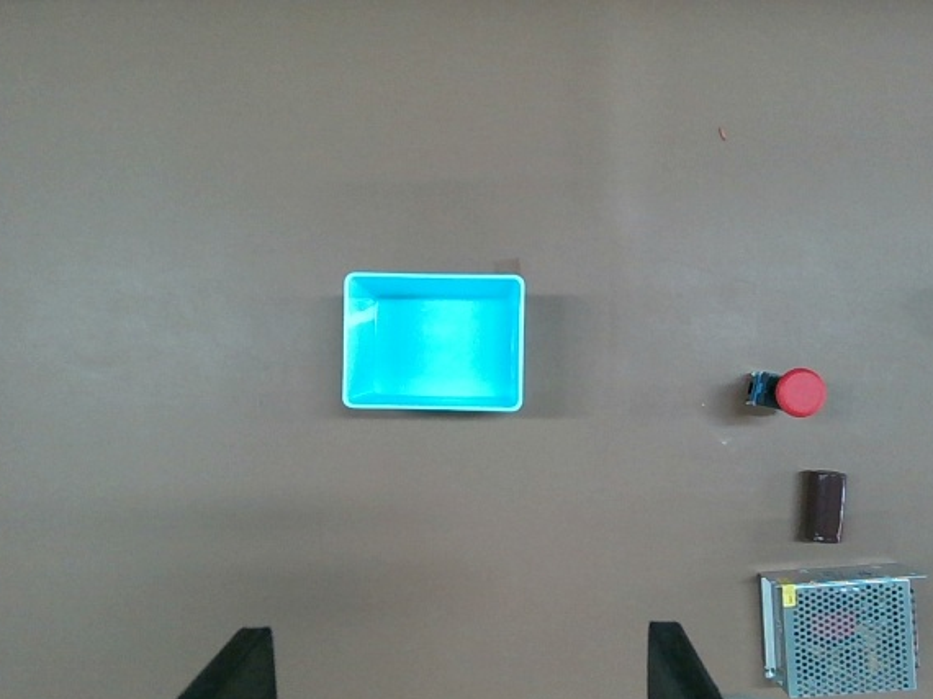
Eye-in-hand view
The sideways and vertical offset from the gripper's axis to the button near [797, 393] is 24.2 centimetres right and 3.7 centimetres up.
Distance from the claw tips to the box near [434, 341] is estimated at 43.2 centimetres.
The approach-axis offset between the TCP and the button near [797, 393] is 34.2 centimetres.
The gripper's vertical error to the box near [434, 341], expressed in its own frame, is 7.9 centimetres up.
